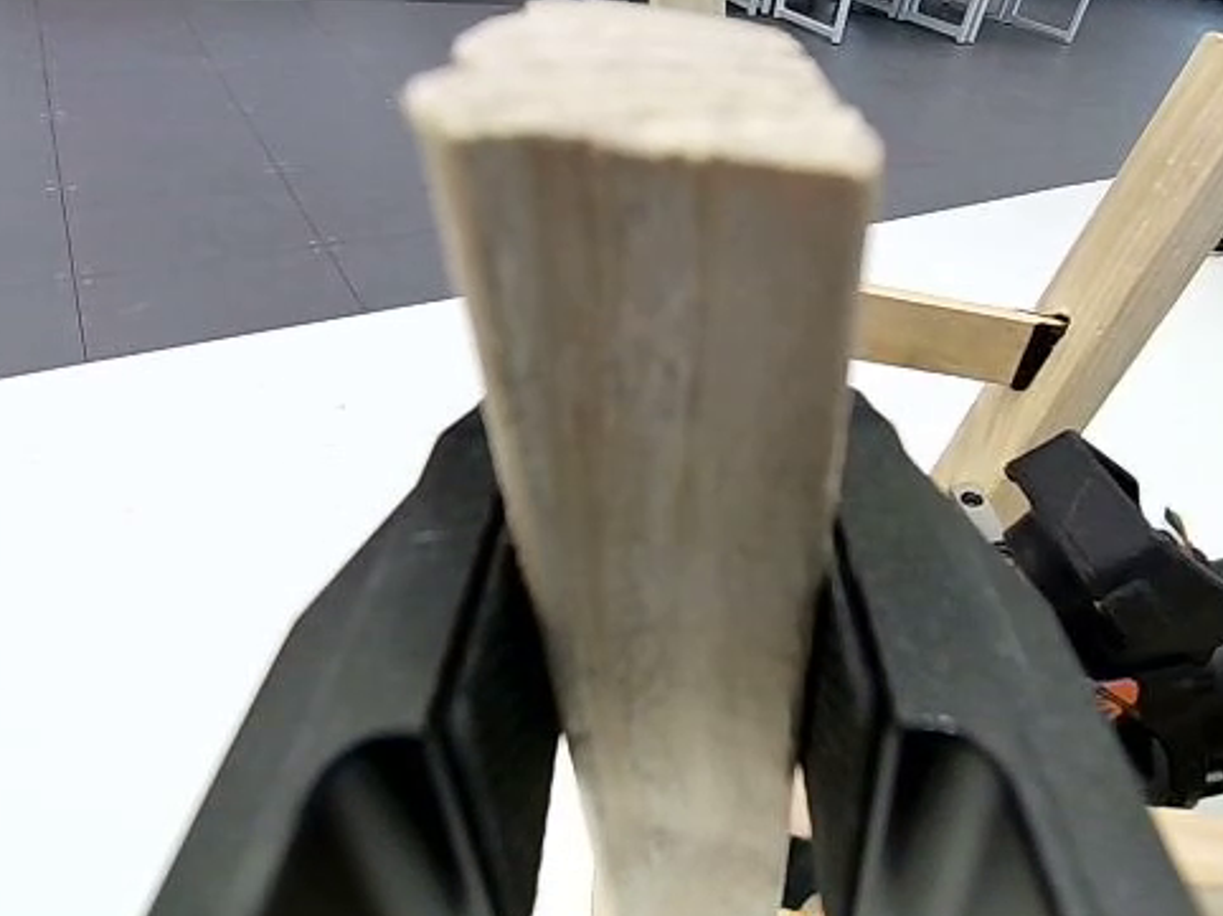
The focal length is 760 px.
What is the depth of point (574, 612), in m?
0.062
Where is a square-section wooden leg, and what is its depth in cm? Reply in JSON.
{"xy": [655, 371], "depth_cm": 5.2}
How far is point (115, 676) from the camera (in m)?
0.254
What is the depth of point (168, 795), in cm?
22.8
